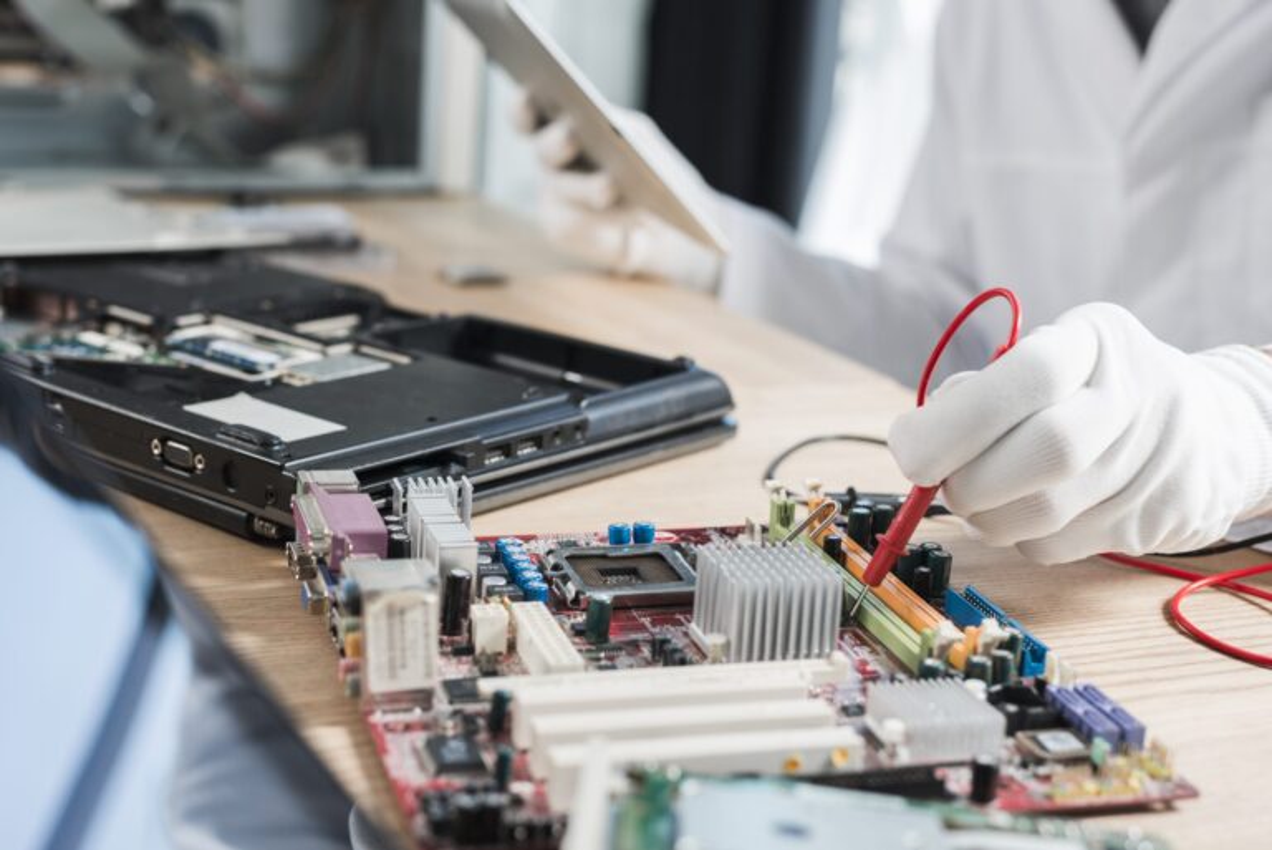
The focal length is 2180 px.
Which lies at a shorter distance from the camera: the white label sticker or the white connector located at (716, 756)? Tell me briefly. Should be the white connector.
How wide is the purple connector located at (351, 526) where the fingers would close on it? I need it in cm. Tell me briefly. About 1.8 cm across.
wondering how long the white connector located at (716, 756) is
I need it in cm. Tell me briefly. 7.4 cm end to end.
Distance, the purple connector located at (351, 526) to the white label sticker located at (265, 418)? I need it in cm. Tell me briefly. Estimated: 10.3 cm.
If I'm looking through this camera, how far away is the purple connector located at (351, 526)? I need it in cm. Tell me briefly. Close to 59.1 cm.
